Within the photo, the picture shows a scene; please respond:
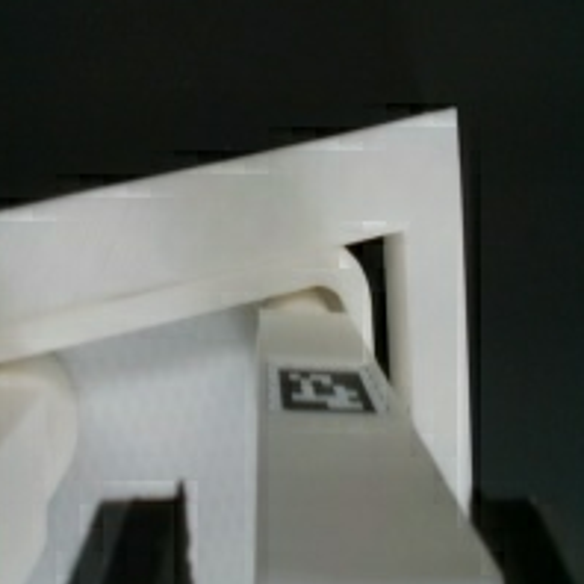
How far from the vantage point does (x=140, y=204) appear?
15.4cm

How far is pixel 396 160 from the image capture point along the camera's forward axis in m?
0.158

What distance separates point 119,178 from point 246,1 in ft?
0.202

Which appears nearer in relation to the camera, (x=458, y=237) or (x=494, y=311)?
(x=458, y=237)

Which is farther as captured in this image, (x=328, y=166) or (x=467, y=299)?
(x=467, y=299)

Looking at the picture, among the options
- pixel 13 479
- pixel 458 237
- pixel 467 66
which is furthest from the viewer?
pixel 467 66

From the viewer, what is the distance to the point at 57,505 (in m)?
0.191

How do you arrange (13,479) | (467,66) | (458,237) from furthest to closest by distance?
(467,66) > (458,237) > (13,479)

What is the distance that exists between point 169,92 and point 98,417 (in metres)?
0.078

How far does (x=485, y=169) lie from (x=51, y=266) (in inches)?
6.40

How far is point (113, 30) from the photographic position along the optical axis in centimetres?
17.4

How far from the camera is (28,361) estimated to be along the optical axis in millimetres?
170

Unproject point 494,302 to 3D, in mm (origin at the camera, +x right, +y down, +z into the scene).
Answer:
(84, 2, 194)

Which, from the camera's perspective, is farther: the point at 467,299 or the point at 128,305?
the point at 467,299

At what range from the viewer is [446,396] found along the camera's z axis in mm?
167

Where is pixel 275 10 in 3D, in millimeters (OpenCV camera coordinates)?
(-6, -60, 177)

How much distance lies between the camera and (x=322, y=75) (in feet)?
0.593

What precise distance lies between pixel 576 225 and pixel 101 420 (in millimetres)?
200

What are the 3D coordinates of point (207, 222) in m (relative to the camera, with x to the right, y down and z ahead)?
(-0.028, -0.013, 0.156)

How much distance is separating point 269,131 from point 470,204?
83mm

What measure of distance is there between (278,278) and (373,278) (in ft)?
0.148

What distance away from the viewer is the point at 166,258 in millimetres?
157

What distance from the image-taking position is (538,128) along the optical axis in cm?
18.8
